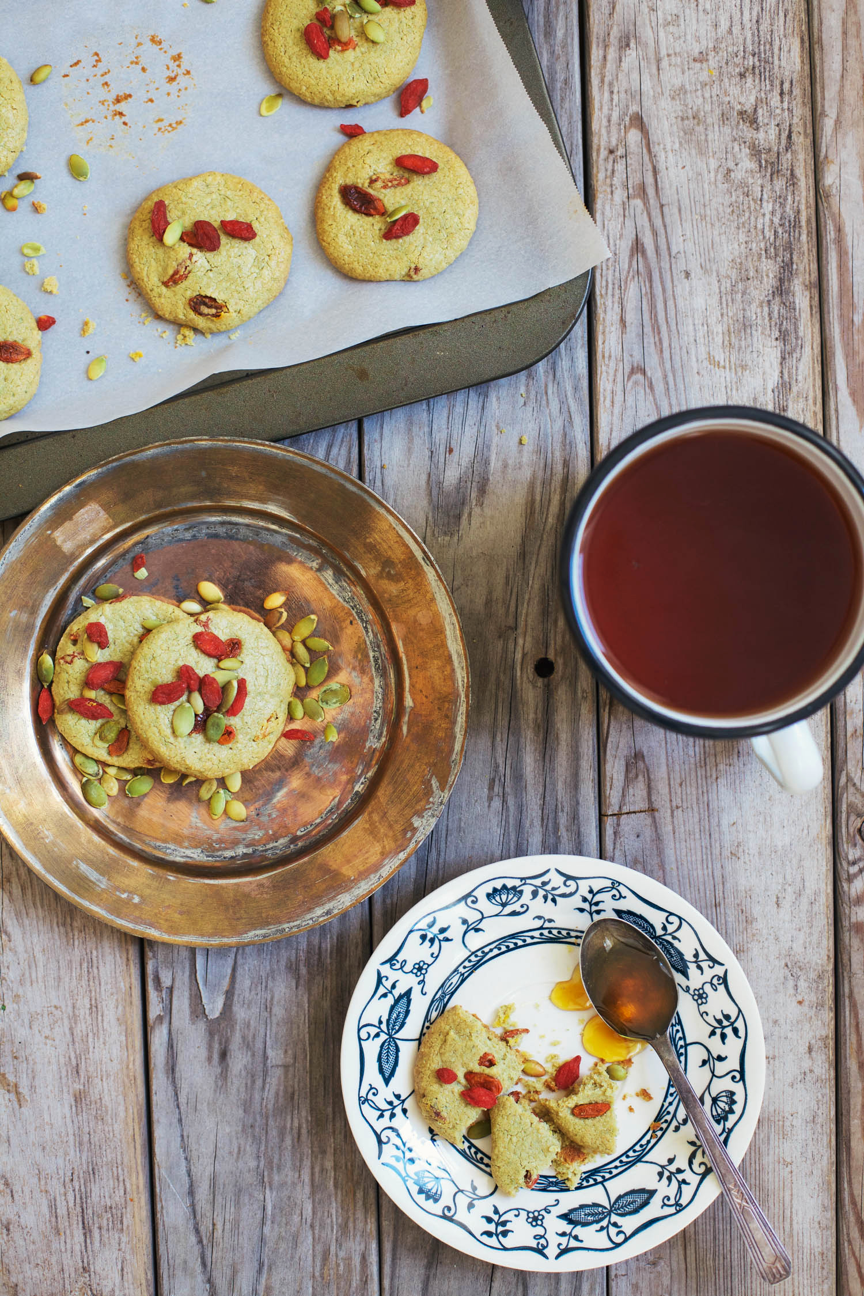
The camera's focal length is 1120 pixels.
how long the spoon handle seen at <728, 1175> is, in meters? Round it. Maybe 0.10 meters.
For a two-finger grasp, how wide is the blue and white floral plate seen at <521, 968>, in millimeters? I'd say 153 millimeters.
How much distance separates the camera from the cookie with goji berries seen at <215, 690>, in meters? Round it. Its depth is about 0.40 meters.
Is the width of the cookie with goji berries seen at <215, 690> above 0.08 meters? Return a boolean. false
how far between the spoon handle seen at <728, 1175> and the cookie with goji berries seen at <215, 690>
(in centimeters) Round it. About 25 centimeters apart.
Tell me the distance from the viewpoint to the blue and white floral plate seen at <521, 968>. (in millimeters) The depth is 417 millimeters.
